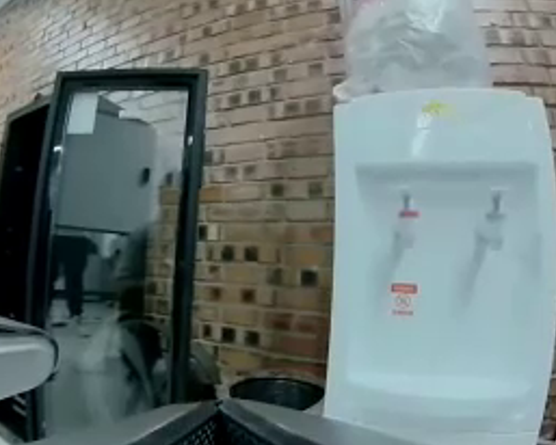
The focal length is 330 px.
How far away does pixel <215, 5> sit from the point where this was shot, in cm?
106.3
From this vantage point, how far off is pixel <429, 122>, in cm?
42.0
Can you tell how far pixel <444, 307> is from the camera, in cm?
41.8
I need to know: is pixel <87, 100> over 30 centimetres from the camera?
Yes
